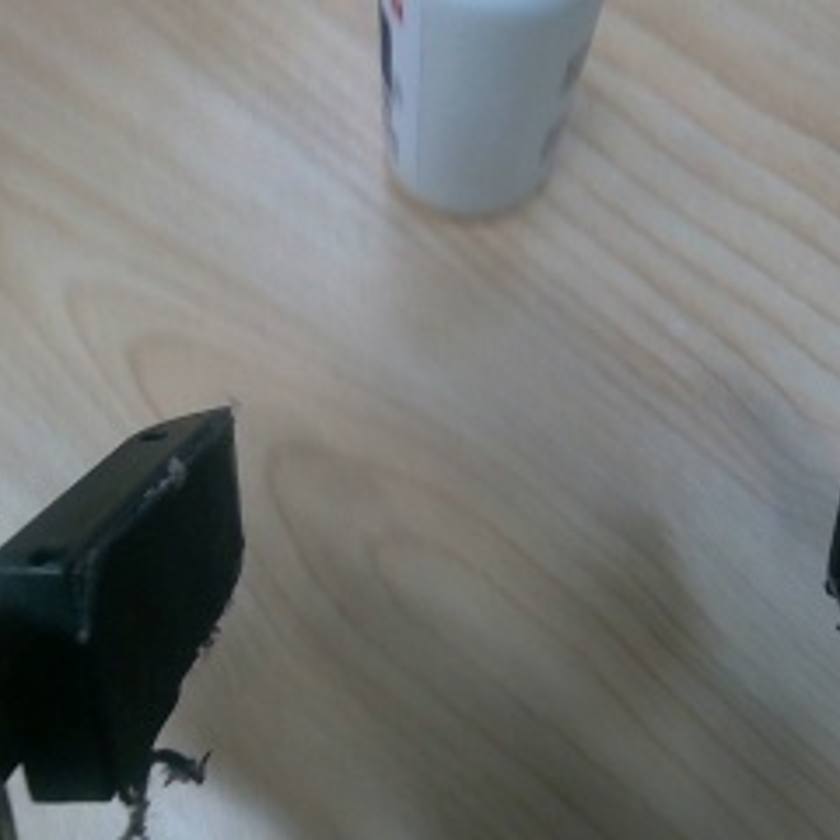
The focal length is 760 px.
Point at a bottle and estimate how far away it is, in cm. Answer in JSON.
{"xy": [484, 96], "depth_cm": 10.8}
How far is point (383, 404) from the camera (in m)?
0.125
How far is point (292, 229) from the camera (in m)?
0.133
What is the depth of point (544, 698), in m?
0.114
